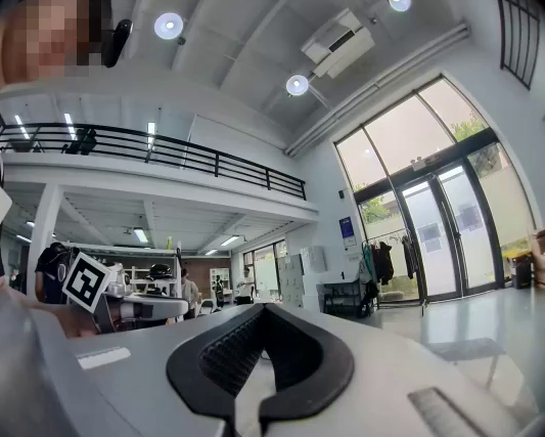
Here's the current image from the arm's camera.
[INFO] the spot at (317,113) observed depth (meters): 4.18
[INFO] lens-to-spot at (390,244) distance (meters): 2.65
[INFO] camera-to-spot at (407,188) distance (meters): 2.60
